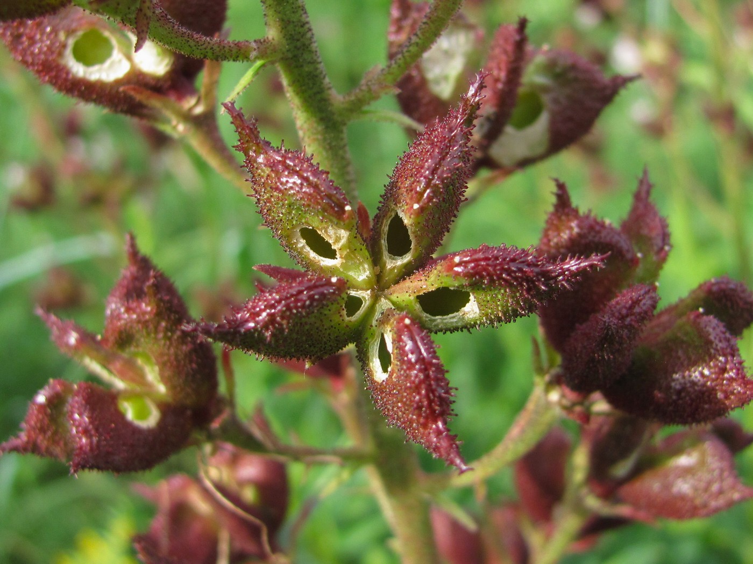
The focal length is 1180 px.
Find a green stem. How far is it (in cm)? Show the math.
Pixel: (281, 449)
Opposite edges: (210, 432), (367, 458)
Size in the image = √((367 - 210)² + (458 - 432)²) = 159 px
Actual size ≈ 1.1 cm
Depth = focal length · actual size / size in the image = 1180 · 1.1 / 159 = 8.2 cm
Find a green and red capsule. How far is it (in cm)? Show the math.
Pixel: (385, 272)
Opposite edges: (252, 194), (526, 314)
Size in the image = √((526 - 252)² + (314 - 194)²) = 299 px
Actual size ≈ 1.6 cm
Depth = focal length · actual size / size in the image = 1180 · 1.6 / 299 = 6.3 cm
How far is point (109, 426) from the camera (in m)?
0.074
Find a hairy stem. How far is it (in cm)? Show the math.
Pixel: (510, 442)
Opposite edges: (429, 490), (551, 404)
Size in the image = √((551 - 429)² + (490 - 404)²) = 149 px
Actual size ≈ 1.0 cm
Depth = focal length · actual size / size in the image = 1180 · 1.0 / 149 = 7.9 cm
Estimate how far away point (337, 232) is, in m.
0.064
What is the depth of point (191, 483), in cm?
9.5
